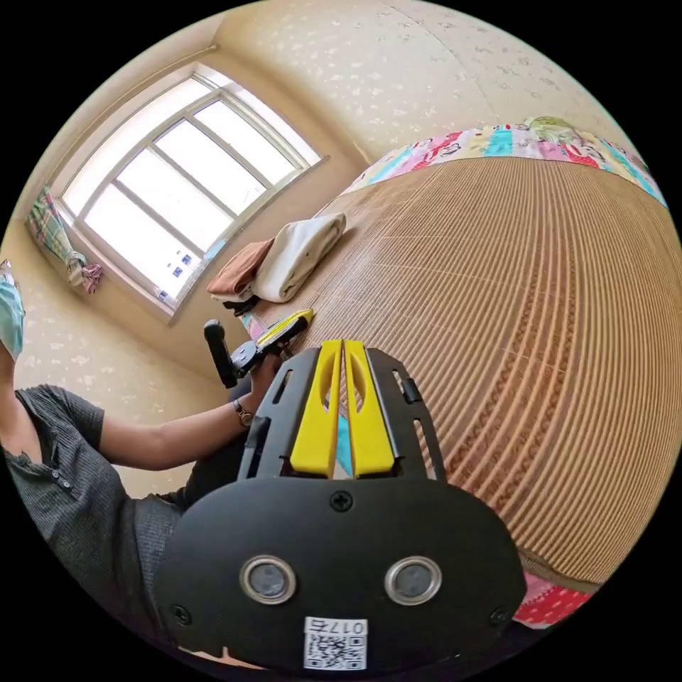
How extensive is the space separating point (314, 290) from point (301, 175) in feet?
4.807

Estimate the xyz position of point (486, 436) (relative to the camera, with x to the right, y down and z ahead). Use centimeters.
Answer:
(11.1, 6.7, 11.8)

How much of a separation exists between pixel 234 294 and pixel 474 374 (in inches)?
26.33

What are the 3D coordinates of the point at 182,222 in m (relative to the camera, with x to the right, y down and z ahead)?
(-1.197, -0.947, 1.029)

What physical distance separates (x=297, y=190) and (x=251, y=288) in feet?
3.886

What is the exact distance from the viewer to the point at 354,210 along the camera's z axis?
2.080 ft

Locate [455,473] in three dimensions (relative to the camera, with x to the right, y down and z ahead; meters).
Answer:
(0.087, 0.095, 0.119)

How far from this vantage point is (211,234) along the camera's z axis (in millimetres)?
1182

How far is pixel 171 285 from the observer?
3.620ft

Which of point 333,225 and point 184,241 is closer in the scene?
point 333,225

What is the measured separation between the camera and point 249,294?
624 millimetres

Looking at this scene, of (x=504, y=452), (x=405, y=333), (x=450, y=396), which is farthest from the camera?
(x=405, y=333)

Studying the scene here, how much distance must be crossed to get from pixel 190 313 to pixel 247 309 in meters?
0.927

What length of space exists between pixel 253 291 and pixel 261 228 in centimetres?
97.3

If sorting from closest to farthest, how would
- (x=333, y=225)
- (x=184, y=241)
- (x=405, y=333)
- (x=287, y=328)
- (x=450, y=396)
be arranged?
(x=450, y=396) < (x=405, y=333) < (x=287, y=328) < (x=333, y=225) < (x=184, y=241)

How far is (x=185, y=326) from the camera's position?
122.5cm

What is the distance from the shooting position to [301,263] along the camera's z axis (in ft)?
1.571

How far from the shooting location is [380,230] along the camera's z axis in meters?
0.414

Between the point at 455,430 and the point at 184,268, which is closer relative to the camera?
the point at 455,430

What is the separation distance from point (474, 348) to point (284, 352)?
0.303 meters

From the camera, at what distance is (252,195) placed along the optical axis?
1238mm

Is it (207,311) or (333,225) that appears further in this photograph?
(207,311)

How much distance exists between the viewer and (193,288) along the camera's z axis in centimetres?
117.2
